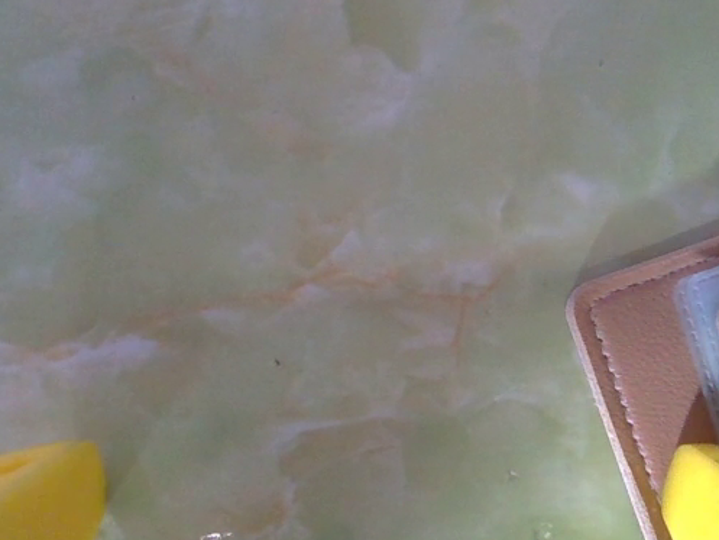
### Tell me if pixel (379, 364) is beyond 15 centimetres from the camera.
No

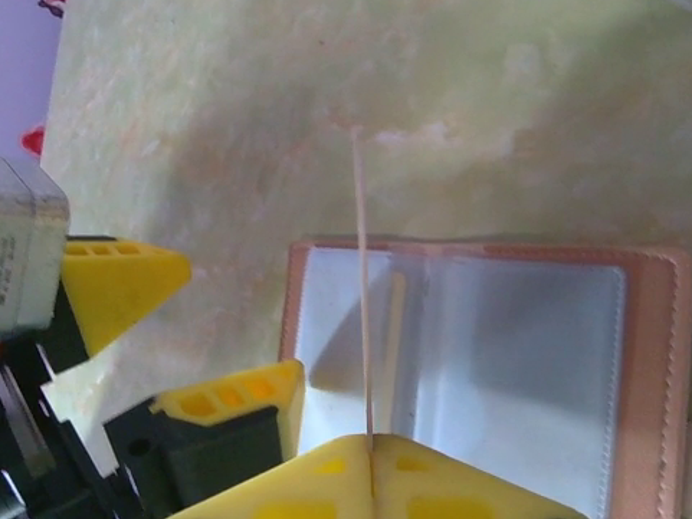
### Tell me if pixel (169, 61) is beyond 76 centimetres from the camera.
No

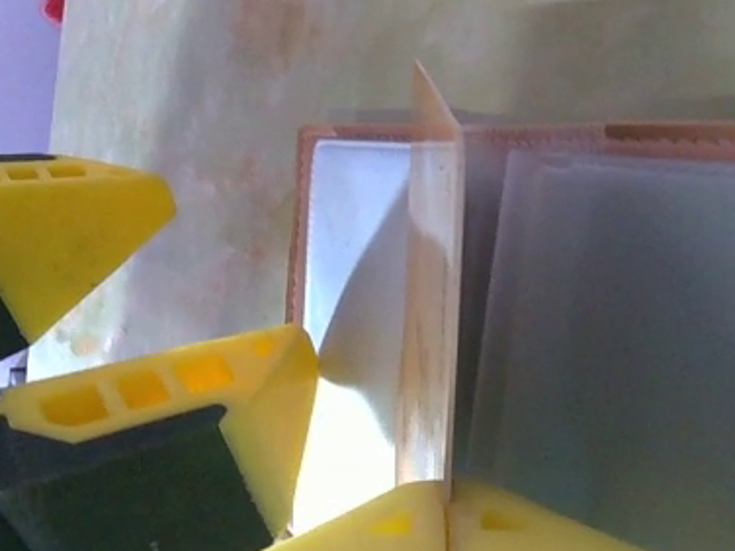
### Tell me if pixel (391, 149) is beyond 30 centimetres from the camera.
No

